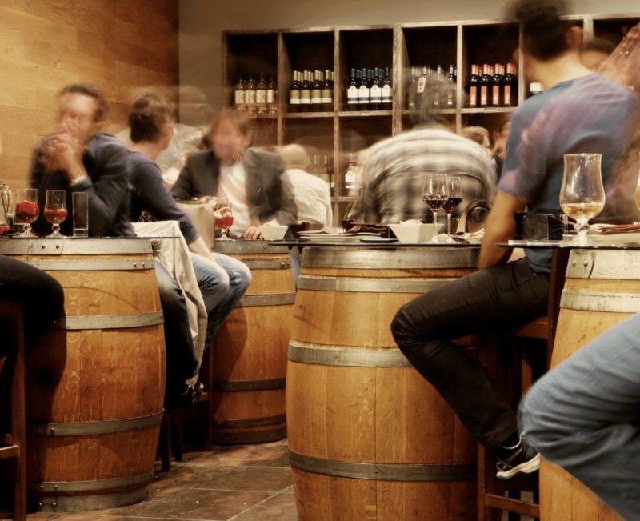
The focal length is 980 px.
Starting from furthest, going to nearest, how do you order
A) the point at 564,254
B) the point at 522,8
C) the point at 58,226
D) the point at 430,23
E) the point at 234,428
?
the point at 430,23, the point at 234,428, the point at 58,226, the point at 522,8, the point at 564,254

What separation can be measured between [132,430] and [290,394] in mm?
707

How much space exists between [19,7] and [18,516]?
12.5 feet

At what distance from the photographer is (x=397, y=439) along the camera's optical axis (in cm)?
269

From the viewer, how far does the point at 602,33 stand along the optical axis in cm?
726

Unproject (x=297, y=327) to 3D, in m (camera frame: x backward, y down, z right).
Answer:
(-2.88, 0.20, -0.07)

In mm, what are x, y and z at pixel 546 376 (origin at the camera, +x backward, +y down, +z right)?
(-1448, 171, 334)

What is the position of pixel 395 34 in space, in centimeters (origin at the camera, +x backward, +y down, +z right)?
(-747, -172, 58)

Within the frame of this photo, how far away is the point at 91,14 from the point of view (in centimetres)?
677

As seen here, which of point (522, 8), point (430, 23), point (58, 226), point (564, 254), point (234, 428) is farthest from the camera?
point (430, 23)

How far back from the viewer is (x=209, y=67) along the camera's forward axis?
824cm

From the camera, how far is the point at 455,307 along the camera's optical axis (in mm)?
2545

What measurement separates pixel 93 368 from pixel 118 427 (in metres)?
0.23

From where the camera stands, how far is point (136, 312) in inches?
128

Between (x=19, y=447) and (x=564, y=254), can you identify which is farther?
(x=19, y=447)

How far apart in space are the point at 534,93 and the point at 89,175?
14.2ft

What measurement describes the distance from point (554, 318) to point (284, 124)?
5625mm

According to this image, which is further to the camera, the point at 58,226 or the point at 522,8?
the point at 58,226

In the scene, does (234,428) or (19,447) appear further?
(234,428)

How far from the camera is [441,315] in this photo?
8.38 ft

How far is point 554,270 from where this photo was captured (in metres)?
2.36

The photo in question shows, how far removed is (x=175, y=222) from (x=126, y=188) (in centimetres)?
26

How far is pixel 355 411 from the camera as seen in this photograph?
2709 millimetres
